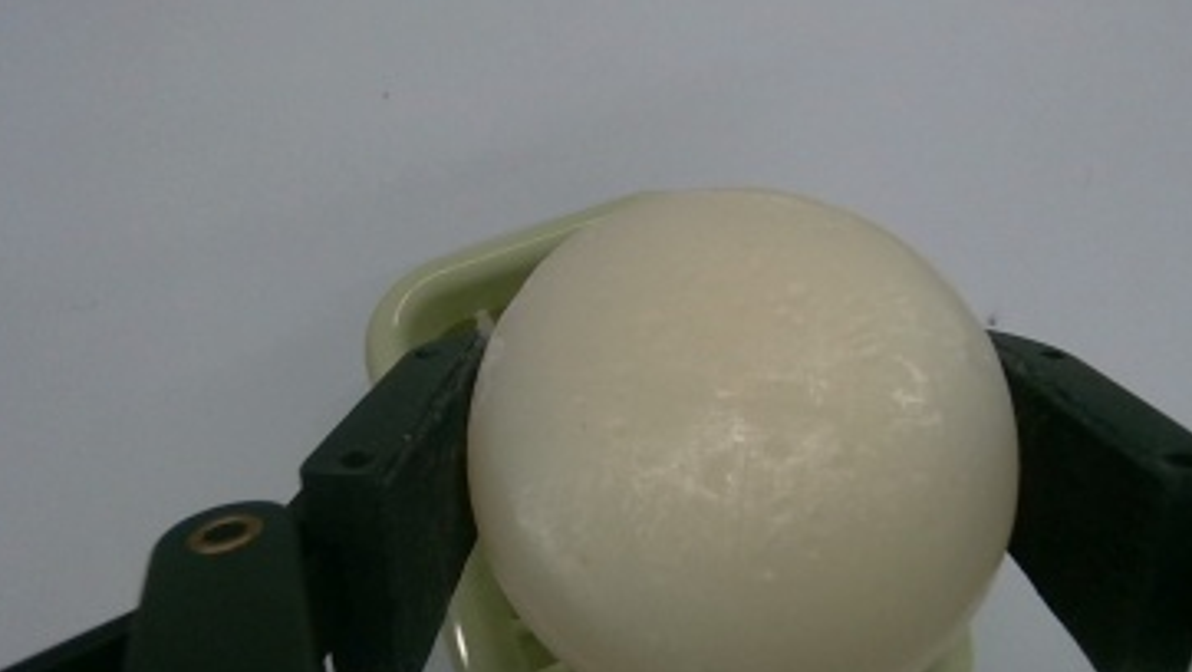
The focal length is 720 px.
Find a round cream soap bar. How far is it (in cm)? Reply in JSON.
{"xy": [742, 426], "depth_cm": 7.2}
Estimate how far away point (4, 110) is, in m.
0.209
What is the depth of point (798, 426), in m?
0.072
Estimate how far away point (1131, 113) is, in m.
0.227
